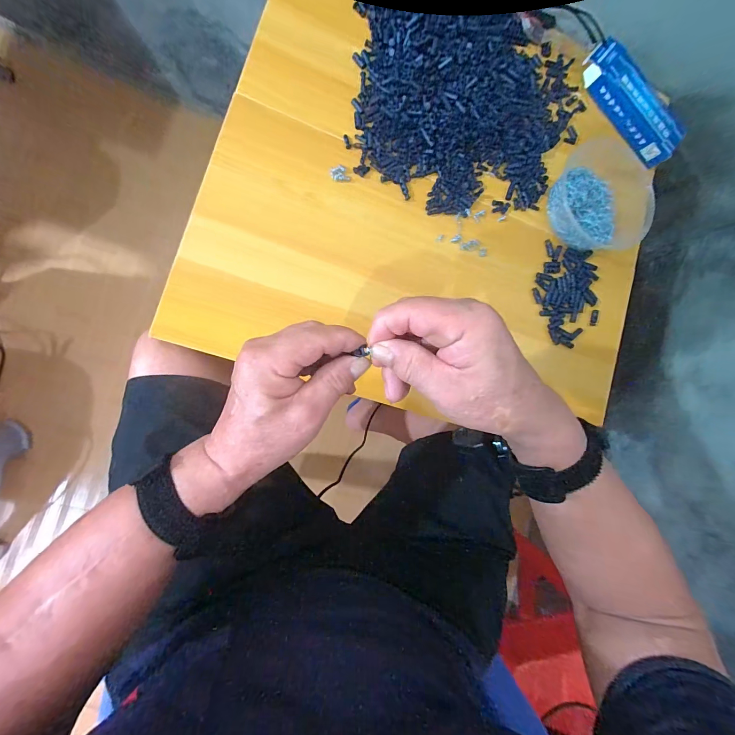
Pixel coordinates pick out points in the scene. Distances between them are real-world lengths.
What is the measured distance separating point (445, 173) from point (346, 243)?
0.163m

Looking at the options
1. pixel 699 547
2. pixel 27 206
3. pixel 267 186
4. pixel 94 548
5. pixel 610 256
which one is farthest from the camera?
pixel 27 206

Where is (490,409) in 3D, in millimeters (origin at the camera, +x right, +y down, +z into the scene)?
(75, 26, 206)

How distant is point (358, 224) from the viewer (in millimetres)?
405

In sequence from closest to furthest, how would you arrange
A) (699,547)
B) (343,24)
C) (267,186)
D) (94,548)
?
(94,548)
(267,186)
(343,24)
(699,547)

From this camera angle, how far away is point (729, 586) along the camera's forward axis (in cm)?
60.3

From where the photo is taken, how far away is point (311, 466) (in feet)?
2.910

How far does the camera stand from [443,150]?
42.5 cm

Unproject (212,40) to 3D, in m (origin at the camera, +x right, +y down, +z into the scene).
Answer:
(-0.298, -0.626, 0.647)

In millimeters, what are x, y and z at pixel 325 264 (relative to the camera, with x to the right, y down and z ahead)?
(-49, -120, 394)

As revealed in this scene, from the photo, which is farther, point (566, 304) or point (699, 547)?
point (699, 547)

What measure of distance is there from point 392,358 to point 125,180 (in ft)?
3.161

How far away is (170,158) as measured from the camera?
0.822 m

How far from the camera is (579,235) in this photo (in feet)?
1.464

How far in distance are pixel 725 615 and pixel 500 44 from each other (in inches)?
40.02

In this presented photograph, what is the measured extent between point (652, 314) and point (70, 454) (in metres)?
1.442

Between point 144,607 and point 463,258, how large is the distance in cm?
45.6

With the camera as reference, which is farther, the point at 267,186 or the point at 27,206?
the point at 27,206

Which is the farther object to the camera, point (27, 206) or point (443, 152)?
point (27, 206)

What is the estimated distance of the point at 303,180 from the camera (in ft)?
1.285

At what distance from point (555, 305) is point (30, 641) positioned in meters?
0.571

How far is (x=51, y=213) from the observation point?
79.8cm

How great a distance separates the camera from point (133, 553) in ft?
0.660
